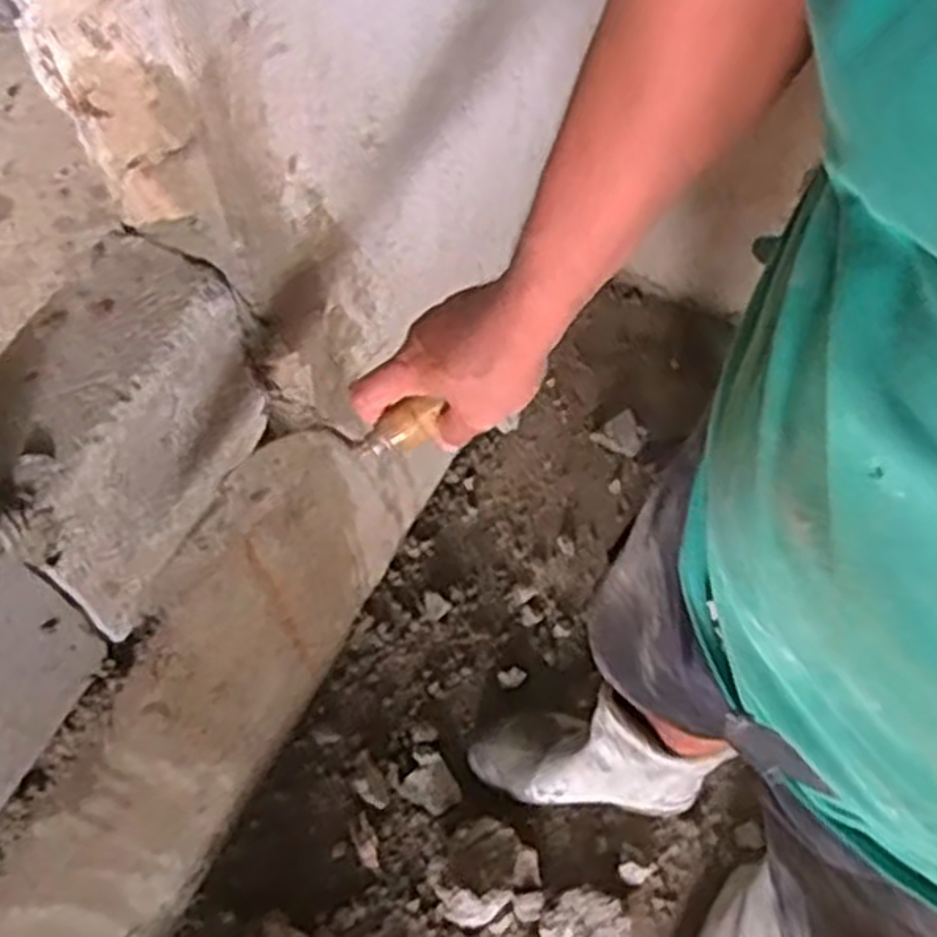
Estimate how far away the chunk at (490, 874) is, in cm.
112.4
